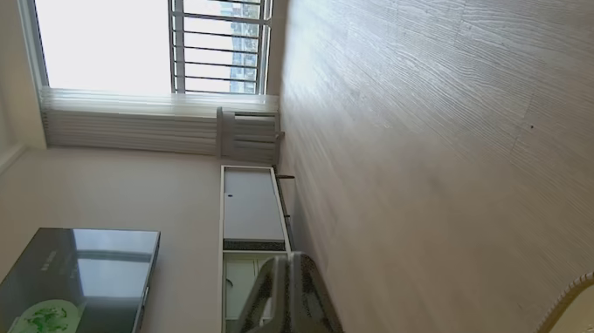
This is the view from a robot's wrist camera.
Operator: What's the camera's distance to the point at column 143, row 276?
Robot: about 7 feet
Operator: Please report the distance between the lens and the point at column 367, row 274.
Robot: about 5 feet
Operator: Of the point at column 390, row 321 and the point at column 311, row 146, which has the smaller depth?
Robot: the point at column 390, row 321
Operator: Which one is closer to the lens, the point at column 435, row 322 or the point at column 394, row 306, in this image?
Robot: the point at column 435, row 322
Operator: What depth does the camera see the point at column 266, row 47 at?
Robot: about 13 feet
